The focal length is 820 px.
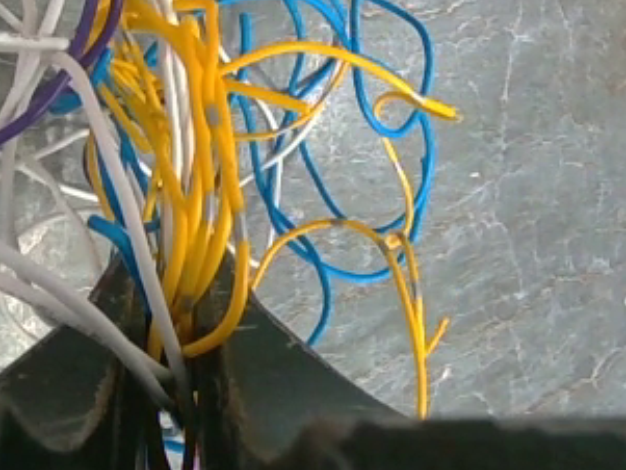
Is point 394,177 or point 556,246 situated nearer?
point 394,177

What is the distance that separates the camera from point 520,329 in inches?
12.79

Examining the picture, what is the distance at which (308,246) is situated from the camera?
0.825ft

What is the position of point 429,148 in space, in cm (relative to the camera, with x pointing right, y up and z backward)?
(3.7, 2.8, -27.1)

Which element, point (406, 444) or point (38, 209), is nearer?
point (406, 444)

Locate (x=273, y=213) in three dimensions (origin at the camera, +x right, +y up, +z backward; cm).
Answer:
(-1.2, 0.7, -24.1)

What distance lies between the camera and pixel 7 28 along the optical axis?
0.600ft

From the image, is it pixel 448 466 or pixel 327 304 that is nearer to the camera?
pixel 448 466

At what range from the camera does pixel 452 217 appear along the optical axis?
0.943 ft

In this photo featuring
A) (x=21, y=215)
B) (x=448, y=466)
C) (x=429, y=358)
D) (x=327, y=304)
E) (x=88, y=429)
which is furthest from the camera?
(x=429, y=358)

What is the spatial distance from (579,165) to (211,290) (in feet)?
0.769

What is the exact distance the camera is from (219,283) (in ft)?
0.383

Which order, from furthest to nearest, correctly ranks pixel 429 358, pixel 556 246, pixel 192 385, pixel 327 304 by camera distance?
1. pixel 556 246
2. pixel 429 358
3. pixel 327 304
4. pixel 192 385

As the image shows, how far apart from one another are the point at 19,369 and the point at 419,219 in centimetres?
20.3

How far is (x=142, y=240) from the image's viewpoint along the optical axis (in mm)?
104

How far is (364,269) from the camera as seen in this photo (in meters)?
0.272

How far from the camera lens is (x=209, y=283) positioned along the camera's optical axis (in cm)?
11.1

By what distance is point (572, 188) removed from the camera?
0.318 meters

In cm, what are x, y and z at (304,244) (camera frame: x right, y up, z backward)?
(-0.3, -0.3, -25.2)

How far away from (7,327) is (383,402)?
15.5 centimetres

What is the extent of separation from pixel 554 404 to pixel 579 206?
3.26 inches

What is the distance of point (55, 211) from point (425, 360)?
0.496 feet
